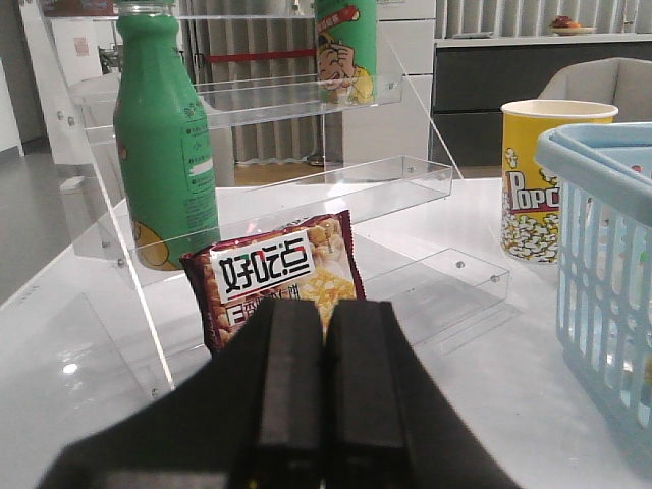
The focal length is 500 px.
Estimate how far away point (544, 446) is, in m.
0.34
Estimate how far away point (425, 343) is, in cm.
45.6
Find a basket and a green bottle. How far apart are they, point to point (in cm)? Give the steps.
Basket: pixel (601, 162), depth: about 31.1 cm
Green bottle: pixel (159, 116), depth: about 34.0 cm
Gap in the image plane: about 28.5 cm
Depth gap = 34.0 - 31.1 = 2.9 cm
Straight-line distance = sqrt(gap in the image plane^2 + depth gap^2) = sqrt(28.5^2 + 2.9^2) = 28.6 cm
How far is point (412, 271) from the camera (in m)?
0.59
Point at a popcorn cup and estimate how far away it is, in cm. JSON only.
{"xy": [531, 188], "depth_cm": 56.9}
